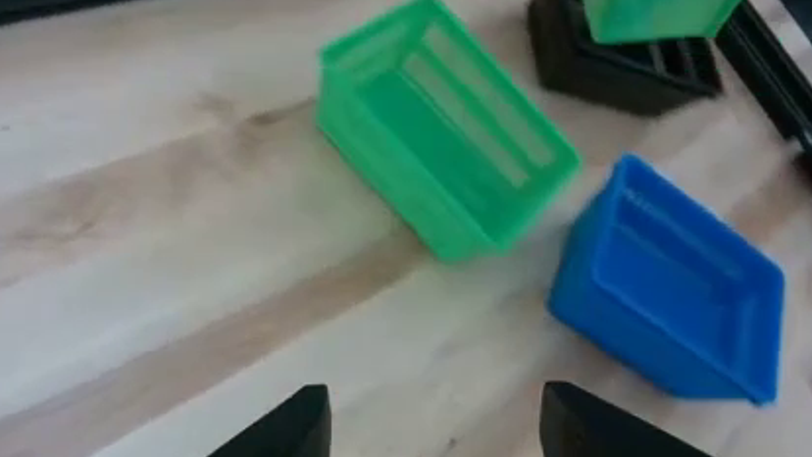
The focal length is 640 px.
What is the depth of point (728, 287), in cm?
47.1
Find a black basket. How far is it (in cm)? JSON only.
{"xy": [642, 79], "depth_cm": 49.4}
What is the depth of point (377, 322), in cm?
37.3
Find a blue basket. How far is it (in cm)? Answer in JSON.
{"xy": [669, 289], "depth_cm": 47.4}
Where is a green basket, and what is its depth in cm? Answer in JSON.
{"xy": [430, 120], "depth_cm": 44.4}
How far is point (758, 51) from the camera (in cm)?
67.1
